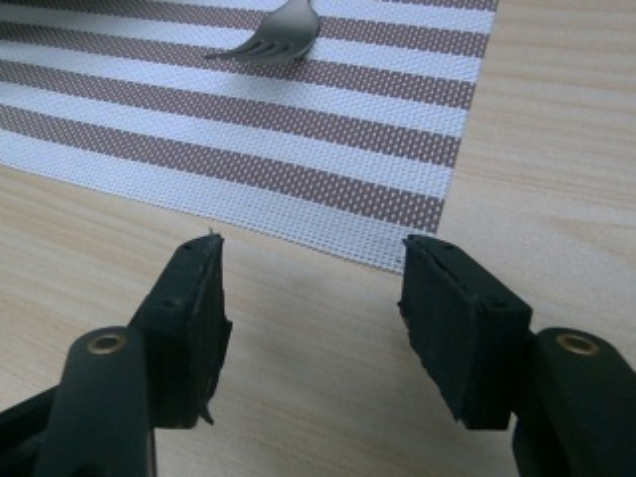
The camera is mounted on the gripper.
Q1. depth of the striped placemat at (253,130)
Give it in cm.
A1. 15.0 cm

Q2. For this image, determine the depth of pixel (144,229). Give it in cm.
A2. 13.9 cm

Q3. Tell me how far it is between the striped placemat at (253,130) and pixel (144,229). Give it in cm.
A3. 5.1 cm

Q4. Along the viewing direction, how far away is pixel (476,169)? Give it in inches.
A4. 5.4 in

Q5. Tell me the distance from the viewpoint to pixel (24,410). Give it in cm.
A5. 5.9 cm

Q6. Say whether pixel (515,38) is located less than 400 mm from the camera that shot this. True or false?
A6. true

